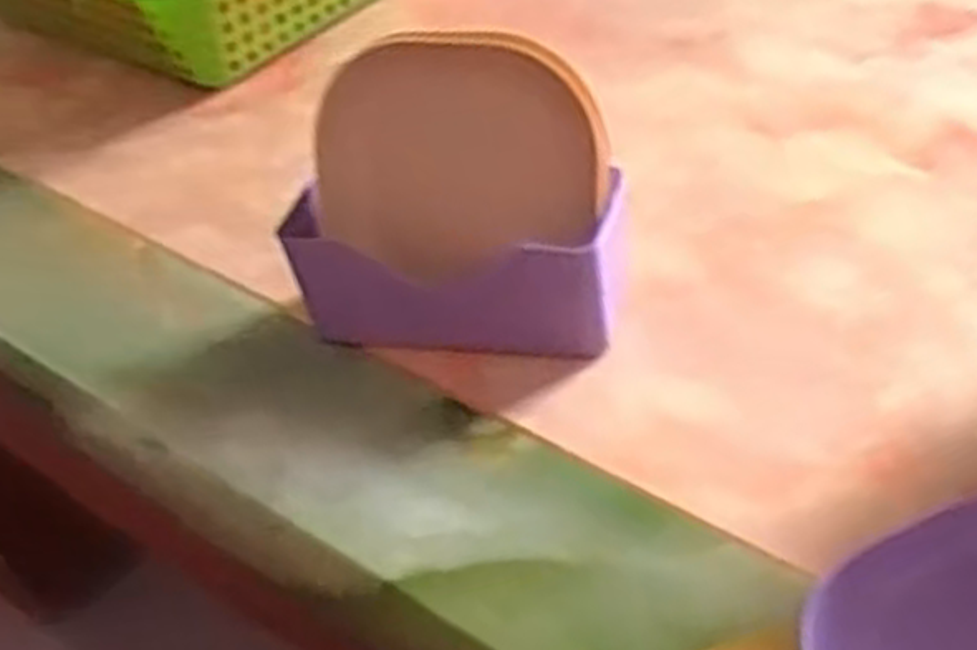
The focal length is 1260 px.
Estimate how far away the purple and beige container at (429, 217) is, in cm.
54.8
